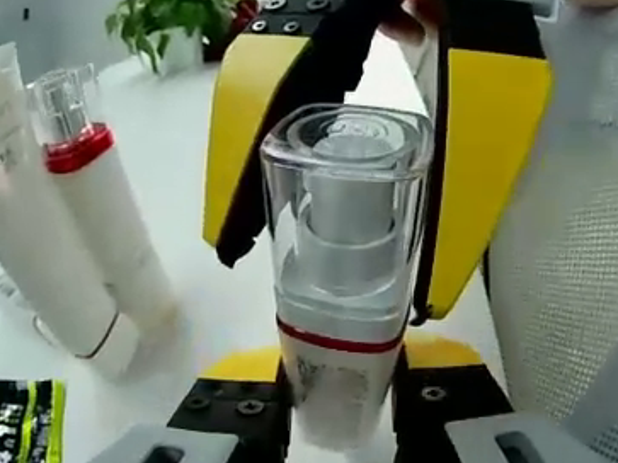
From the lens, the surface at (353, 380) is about 3.2 in away.
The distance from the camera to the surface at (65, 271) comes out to 5.8 in.
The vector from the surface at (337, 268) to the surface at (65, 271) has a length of 6.0 in.
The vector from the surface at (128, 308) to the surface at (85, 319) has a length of 1.7 in.
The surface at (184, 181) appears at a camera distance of 14.8 in.
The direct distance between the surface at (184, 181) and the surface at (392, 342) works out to 13.7 in.
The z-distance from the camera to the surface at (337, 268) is 2.5 in.
